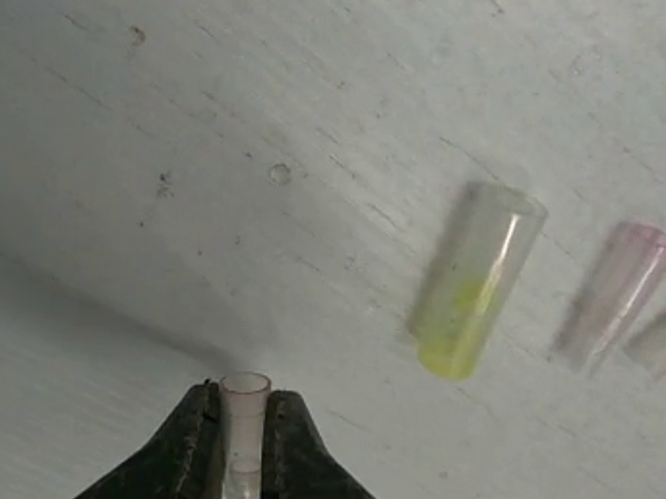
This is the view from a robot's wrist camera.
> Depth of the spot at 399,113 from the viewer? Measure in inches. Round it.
roughly 6 in
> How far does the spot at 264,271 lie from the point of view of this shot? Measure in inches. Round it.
roughly 6 in
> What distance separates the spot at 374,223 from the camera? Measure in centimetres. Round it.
roughly 15 cm
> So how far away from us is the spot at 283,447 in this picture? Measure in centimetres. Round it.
roughly 11 cm
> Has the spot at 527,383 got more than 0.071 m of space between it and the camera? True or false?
true
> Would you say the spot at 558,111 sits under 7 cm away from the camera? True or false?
false
